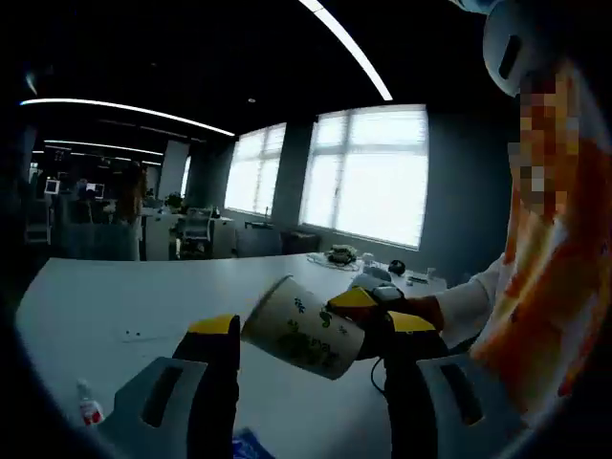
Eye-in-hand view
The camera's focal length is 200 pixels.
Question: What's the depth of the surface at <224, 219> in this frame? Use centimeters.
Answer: Close to 332 centimetres.

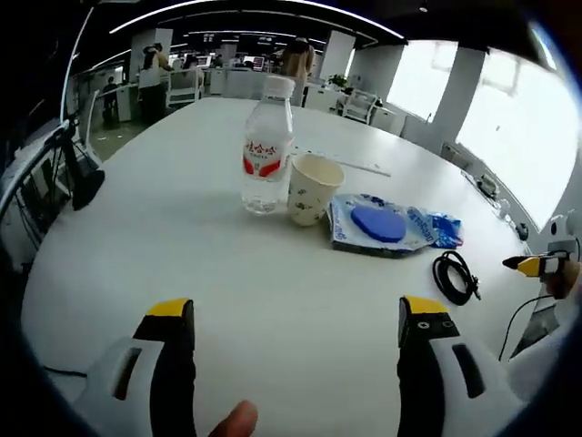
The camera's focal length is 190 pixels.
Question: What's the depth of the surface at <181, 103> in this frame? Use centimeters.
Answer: Close to 195 centimetres.

